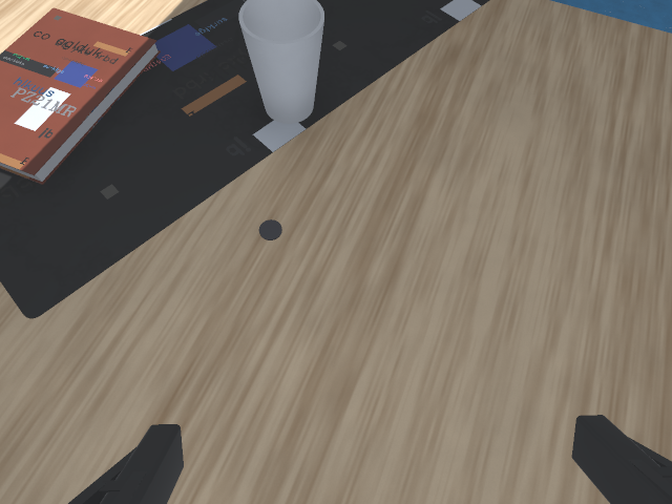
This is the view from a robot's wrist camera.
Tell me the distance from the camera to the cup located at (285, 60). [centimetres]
33.2 centimeters

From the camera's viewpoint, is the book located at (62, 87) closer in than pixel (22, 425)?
no

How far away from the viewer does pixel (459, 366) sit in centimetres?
30.5 centimeters

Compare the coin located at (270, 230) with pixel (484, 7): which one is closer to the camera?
the coin located at (270, 230)

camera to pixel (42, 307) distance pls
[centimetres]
31.5 centimeters

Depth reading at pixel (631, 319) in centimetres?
32.5 centimeters

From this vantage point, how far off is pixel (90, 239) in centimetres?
34.1 centimeters

